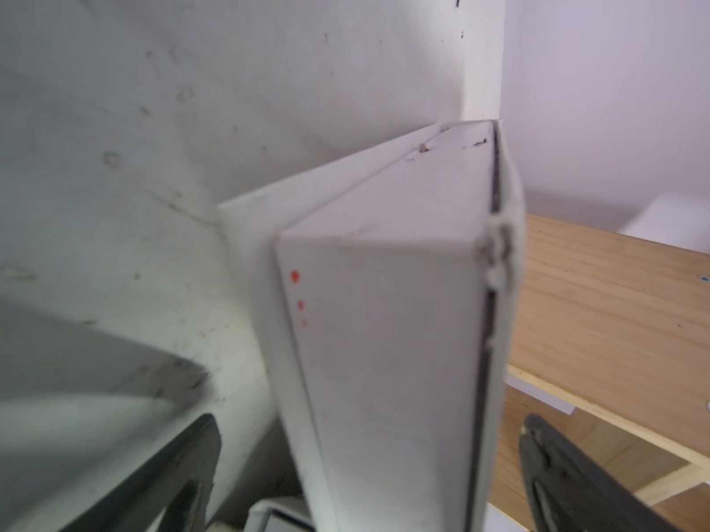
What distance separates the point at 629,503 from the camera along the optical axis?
0.194 feet

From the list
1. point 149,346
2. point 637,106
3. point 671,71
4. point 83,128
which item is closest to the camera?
point 83,128

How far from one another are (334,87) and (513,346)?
0.22 m

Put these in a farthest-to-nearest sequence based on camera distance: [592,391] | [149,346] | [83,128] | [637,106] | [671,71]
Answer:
[637,106], [671,71], [592,391], [149,346], [83,128]

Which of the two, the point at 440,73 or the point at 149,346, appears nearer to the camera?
the point at 149,346

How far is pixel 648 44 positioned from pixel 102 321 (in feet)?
1.23

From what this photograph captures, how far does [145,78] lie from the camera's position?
0.07 m

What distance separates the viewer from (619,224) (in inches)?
14.37

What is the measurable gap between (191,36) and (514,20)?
0.31 meters

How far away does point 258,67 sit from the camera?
0.281 ft

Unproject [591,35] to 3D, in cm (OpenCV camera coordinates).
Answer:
(20.1, -18.2, 23.9)

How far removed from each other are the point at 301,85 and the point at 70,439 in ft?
0.36

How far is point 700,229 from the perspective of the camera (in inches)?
12.30

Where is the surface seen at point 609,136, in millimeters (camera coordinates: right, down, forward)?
(264, -125, 292)

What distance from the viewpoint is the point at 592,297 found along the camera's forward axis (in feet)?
0.82

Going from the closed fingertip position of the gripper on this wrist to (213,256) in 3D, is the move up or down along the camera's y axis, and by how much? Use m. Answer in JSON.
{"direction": "up", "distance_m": 0.052}

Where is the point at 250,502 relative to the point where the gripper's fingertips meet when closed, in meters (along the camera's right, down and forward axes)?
(-0.053, 0.054, 0.050)

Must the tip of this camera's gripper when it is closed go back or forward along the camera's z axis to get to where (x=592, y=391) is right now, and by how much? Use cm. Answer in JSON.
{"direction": "forward", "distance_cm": 11.0}

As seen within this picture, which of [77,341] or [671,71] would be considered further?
[671,71]

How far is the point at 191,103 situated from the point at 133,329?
5.5 centimetres

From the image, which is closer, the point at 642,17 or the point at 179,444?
the point at 179,444

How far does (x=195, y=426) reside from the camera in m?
0.09

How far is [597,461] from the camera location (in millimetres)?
331

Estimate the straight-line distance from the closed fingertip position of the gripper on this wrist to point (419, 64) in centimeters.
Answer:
15.9

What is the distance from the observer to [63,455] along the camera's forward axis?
77 millimetres

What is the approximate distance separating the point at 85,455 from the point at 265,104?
0.328 feet

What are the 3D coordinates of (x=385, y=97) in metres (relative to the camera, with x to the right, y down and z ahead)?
(0.015, -0.073, 0.136)
